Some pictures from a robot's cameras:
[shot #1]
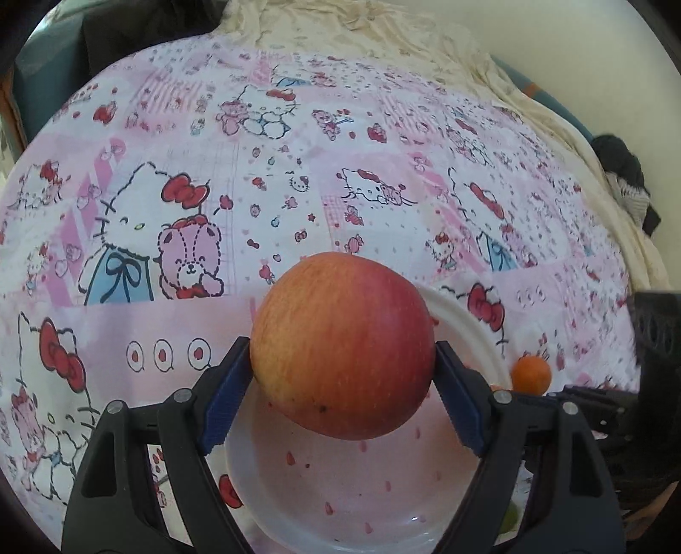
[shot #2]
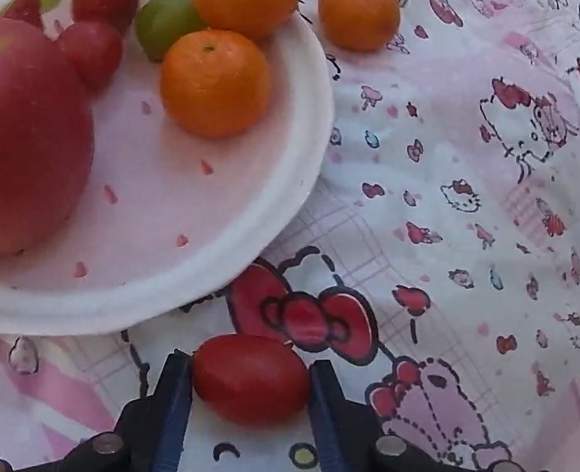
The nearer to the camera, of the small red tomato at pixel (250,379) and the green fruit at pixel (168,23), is the small red tomato.
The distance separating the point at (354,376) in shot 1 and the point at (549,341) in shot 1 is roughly 25.5 centimeters.
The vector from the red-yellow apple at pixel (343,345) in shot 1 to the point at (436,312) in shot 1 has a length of 12.2 centimeters.
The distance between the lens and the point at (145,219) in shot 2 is 14.2 centimeters.
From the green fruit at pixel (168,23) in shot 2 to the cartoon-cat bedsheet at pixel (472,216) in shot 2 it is 15.7 centimeters.
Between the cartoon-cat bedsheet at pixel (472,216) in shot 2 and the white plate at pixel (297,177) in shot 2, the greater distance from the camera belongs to the cartoon-cat bedsheet.
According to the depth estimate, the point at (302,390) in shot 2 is 11.0 centimeters from the camera.
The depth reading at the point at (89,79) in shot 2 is 14.1 centimeters.
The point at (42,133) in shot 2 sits 9.3 centimeters from the camera.
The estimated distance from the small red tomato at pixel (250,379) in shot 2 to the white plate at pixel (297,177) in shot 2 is 7.0 centimeters.
